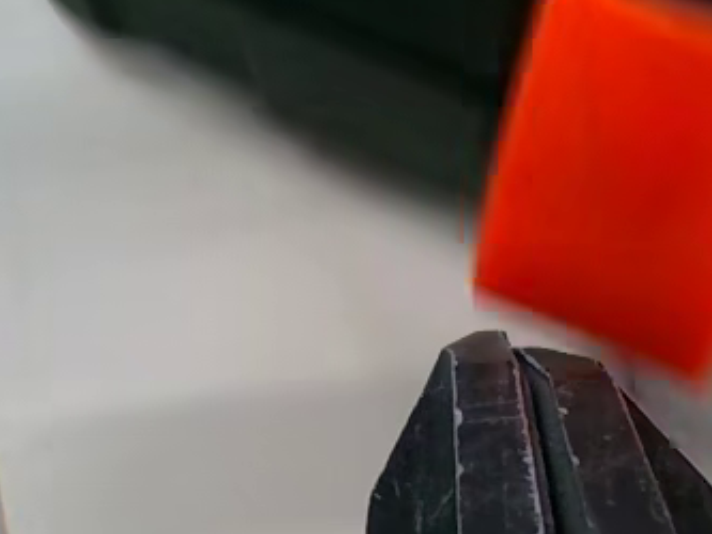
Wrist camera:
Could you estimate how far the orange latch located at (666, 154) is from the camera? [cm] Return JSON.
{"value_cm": 8.6}
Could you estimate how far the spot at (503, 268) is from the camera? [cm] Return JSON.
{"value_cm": 10.2}
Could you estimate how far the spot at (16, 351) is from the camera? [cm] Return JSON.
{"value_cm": 15.8}
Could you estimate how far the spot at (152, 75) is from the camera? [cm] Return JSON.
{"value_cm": 19.1}
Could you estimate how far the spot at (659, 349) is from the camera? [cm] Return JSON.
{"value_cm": 9.4}
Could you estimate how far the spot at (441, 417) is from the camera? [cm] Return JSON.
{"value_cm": 7.5}
